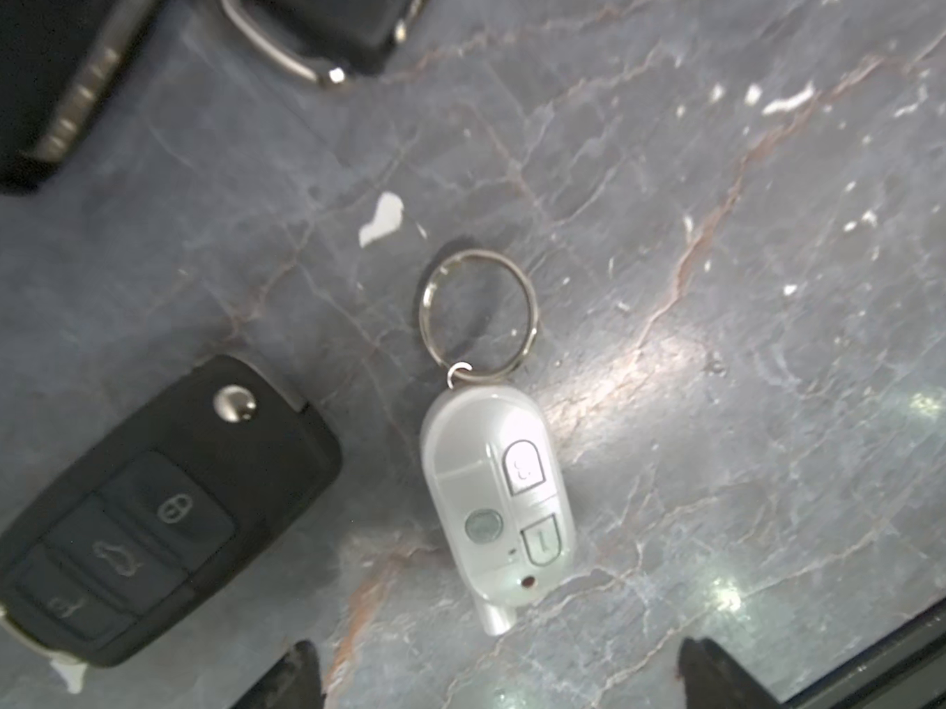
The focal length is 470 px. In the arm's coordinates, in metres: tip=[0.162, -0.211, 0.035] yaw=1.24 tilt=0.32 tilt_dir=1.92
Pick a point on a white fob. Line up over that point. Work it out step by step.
White fob: pixel (500, 508)
Where the gripper would land: (481, 599)
Error right in the picture ≈ 0.004 m
Error up in the picture ≈ 0.022 m
Picture right, in the arm's axes = (cos(yaw), sin(yaw)) = (cos(1.24), sin(1.24)) = (0.325, 0.946)
Picture up, in the arm's axes = (-sin(yaw), cos(yaw)) = (-0.946, 0.325)
Move = error right · picture right + error up · picture up = 0.004 · (0.325, 0.946) + 0.022 · (-0.946, 0.325) = (-0.020, 0.011) m
New position = tip + move = (0.162, -0.211) + (-0.020, 0.011) = (0.142, -0.200) m
Length of the move = √((-0.020)² + 0.011²) = 0.023 m
Already lined up (within 0.02 m)? 0.023 ≥ 0.02, so no
